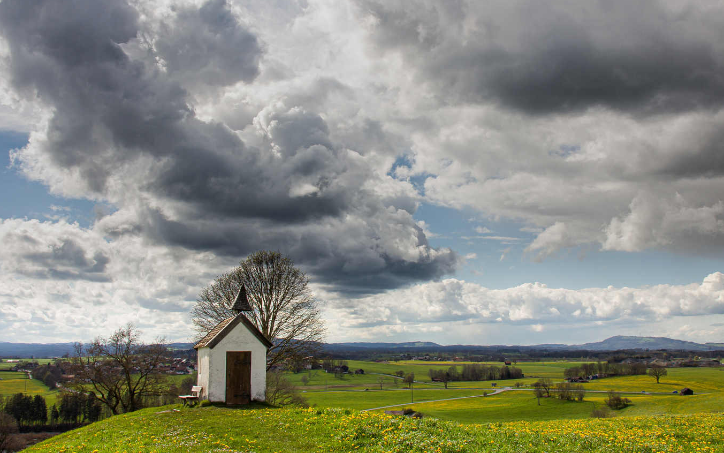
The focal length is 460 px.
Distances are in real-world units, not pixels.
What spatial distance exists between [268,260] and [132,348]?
51.3ft

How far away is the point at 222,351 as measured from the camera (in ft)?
105

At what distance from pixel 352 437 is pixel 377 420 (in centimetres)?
224

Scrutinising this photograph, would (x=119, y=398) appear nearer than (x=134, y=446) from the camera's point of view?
No

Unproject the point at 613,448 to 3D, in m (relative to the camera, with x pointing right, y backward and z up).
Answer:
(7.54, -13.63, -6.68)

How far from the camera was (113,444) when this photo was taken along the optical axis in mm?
17839

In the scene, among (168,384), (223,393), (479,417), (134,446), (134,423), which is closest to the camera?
(134,446)

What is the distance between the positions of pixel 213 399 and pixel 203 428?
1128 cm

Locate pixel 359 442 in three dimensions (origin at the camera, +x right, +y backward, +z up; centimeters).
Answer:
(-6, -1664, -767)

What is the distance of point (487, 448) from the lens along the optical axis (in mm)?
14138

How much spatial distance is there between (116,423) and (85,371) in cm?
2284

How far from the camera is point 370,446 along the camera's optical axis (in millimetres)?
15956

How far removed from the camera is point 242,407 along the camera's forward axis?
30761mm

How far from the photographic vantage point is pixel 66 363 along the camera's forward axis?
4421 centimetres

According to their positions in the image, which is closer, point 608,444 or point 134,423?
point 608,444

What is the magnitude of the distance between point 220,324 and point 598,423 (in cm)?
2579

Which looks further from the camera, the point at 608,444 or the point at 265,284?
the point at 265,284

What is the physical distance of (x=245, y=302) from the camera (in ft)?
126

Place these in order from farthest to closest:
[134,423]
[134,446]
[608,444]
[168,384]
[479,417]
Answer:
[479,417], [168,384], [134,423], [134,446], [608,444]

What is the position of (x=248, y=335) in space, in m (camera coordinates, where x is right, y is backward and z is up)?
(-7.86, -33.01, -7.66)

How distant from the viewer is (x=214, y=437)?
18505mm

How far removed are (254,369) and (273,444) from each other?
16270 mm

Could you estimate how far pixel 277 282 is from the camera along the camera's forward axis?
144 ft
